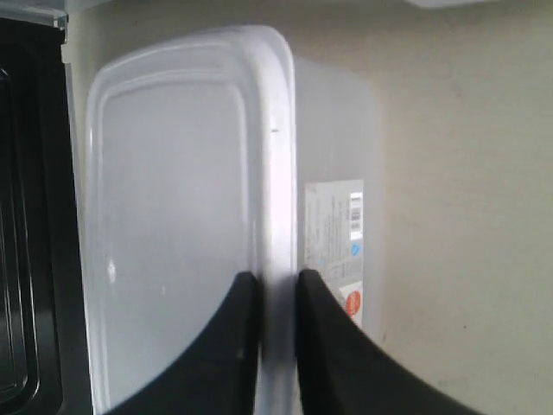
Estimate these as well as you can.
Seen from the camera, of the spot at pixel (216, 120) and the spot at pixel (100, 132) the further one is the spot at pixel (100, 132).
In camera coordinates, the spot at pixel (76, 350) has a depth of 0.37 m.
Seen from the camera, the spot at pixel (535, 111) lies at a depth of 0.13 m.
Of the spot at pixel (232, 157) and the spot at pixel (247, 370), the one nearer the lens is the spot at pixel (247, 370).
